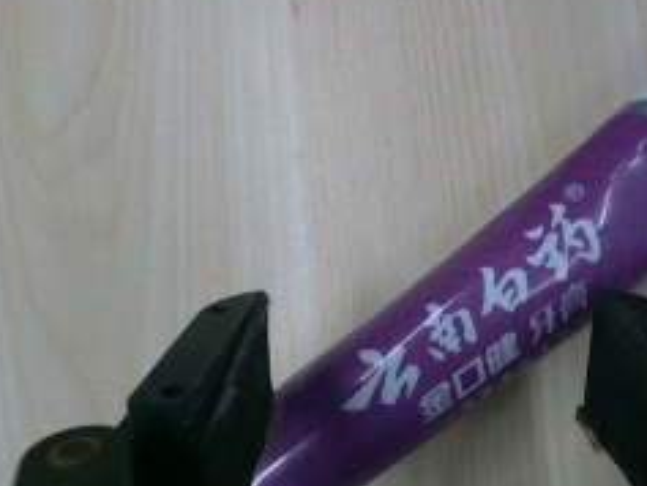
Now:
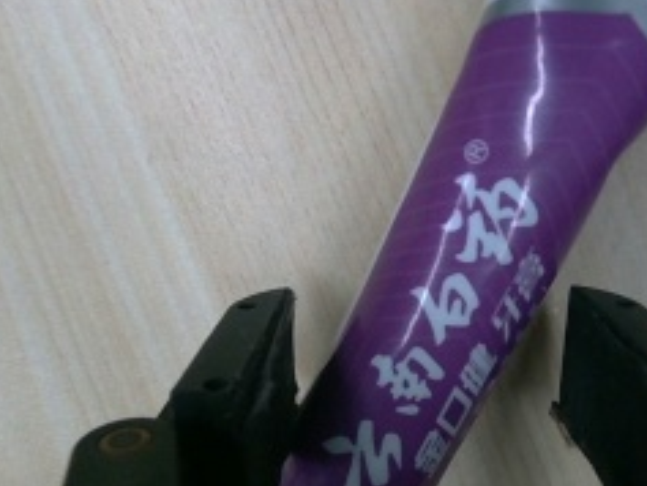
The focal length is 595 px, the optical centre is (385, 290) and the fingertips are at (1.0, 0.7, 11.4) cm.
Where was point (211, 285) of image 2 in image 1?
[314, 262]
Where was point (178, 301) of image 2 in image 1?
[284, 270]
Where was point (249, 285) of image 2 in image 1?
[346, 270]
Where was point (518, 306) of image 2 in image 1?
[554, 320]
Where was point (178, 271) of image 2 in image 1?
[292, 247]
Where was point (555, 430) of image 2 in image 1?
[581, 435]
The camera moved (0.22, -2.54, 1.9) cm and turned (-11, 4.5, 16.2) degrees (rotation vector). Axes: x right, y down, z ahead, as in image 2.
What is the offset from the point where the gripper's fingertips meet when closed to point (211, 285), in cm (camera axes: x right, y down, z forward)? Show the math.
Same point in image 1: (314, 262)
Lens distortion: small
With the camera's turn undone = (314, 262) rotated by (11, -4.5, -16.2) degrees = (242, 174)
Parallax in y = 174 - 285 = -111 px
Pixels from centre = 174 - 290 = -116 px
Depth = (focal length * move down - pixels from centre * move ahead) / parallax = (595 * (-2.54) - (-116) * 1.9) / (-111) = (-1511.3 - (-220.4)) / (-111) = -1290.9 / (-111) = 11.6 cm
Right of the camera = (x - centre x) * depth / focal length = (211 - 385) * 11.6 / 595 = -3.4 cm
Down from the camera = (y - centre y) * depth / focal length = (285 - 290) * 11.6 / 595 = -0.1 cm
From the fingertips = (right, down, depth) - fingertips = (-3.4, -0.1, 11.6) - (1.0, 0.7, 11.4) = (-4.4, -0.8, 0.2) cm
If I closed now, would that point be between the fingertips? maybe
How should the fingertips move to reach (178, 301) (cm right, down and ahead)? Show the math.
Same point in image 1: (284, 270)
Lens distortion: small
With the camera's turn undone = (284, 270) rotated by (11, -4.5, -16.2) degrees = (215, 191)
Parallax in y = 191 - 301 = -110 px
Pixels from centre = 191 - 290 = -99 px
Depth = (focal length * move down - pixels from centre * move ahead) / parallax = (595 * (-2.54) - (-99) * 1.9) / (-110) = (-1511.3 - (-188.1)) / (-110) = -1323.2 / (-110) = 12.0 cm
Right of the camera = (x - centre x) * depth / focal length = (178 - 385) * 12.0 / 595 = -4.2 cm
Down from the camera = (y - centre y) * depth / focal length = (301 - 290) * 12.0 / 595 = 0.2 cm
From the fingertips = (right, down, depth) - fingertips = (-4.2, 0.2, 12.0) - (1.0, 0.7, 11.4) = (-5.2, -0.5, 0.6) cm
If I closed now, would that point be between the fingertips? no
